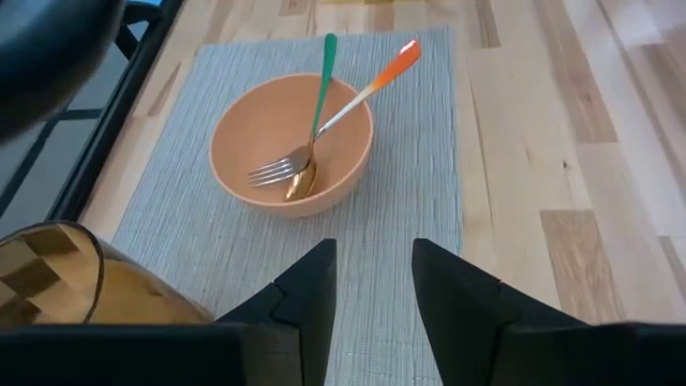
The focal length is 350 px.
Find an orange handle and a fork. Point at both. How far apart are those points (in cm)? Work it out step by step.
Orange handle: pixel (411, 53), depth ~ 28.8 cm
Fork: pixel (286, 166), depth ~ 34.7 cm
Gap across the image ~ 14.4 cm
Depth gap = 34.7 - 28.8 = 5.9 cm
Distance = sqrt(gap across the image**2 + depth gap**2) = sqrt(14.4**2 + 5.9**2) = 15.6 cm
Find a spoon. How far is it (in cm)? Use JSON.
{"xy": [301, 186], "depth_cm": 33.5}
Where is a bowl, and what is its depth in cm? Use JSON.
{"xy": [265, 122], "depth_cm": 35.7}
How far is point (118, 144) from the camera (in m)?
0.435
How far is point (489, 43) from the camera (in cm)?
43.0
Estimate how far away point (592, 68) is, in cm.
38.8
